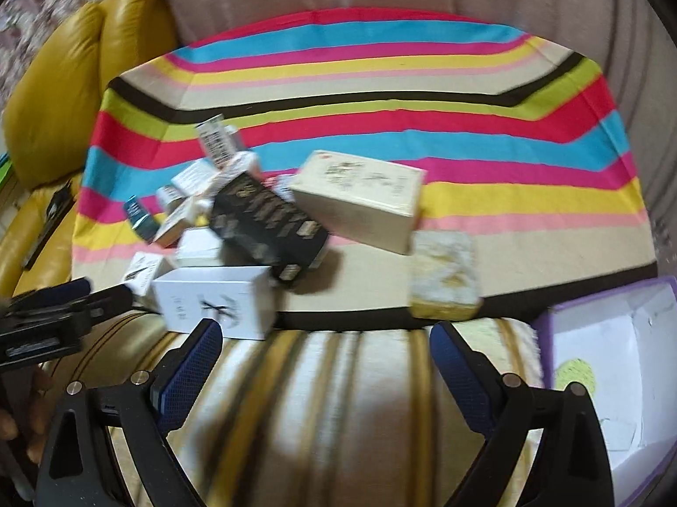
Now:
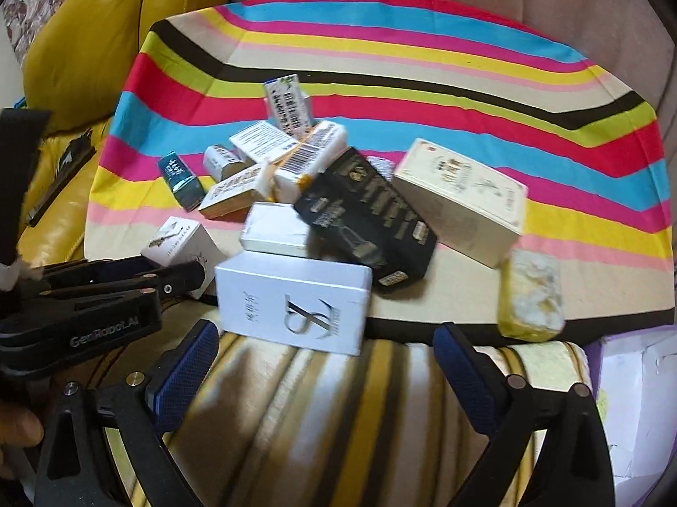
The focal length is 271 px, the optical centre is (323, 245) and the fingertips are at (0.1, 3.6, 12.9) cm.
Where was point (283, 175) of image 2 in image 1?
[205, 203]
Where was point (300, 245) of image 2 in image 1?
[216, 256]
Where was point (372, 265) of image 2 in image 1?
[272, 264]
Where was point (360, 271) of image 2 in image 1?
[259, 270]
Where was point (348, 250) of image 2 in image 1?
[248, 254]
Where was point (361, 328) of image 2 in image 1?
[256, 315]
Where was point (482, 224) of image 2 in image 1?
[373, 214]
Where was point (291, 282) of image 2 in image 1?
[201, 283]
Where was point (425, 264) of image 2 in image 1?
[312, 255]
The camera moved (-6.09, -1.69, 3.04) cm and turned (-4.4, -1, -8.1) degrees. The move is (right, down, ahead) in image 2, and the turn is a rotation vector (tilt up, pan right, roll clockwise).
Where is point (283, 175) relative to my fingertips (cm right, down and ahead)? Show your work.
Match in image 1: (205, 203)
Lens distortion: too large to triangulate
Estimated depth ≈ 16.8 cm
Right of the camera ≈ -2.6 cm
Down from the camera ≈ -4.5 cm
Offset = (right, down, depth) - fingertips = (-2.6, -4.5, 16.8) - (0.1, 3.6, 12.9) = (-2.7, -8.1, 3.9) cm
Between the fingers? no
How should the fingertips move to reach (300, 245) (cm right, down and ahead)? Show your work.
Match in image 1: (216, 256)
Lens distortion: too large to triangulate
Estimated depth ≈ 15.3 cm
Right of the camera = (x - centre x) · depth / focal length = (300 - 323) · 15.3 / 271 = -1.3 cm
Down from the camera = (y - centre y) · depth / focal length = (245 - 245) · 15.3 / 271 = 0.0 cm
Offset = (right, down, depth) - fingertips = (-1.3, 0.0, 15.3) - (0.1, 3.6, 12.9) = (-1.4, -3.6, 2.4) cm
Between the fingers? no
